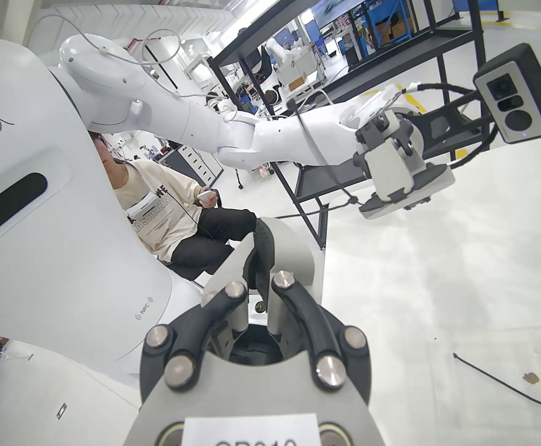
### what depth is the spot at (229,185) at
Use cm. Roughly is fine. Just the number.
233

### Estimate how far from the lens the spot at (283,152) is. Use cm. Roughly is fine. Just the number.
36

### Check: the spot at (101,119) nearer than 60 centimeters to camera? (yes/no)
yes

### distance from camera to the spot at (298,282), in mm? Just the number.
78

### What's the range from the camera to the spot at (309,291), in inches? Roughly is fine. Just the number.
3

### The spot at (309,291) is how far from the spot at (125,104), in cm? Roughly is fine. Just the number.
42

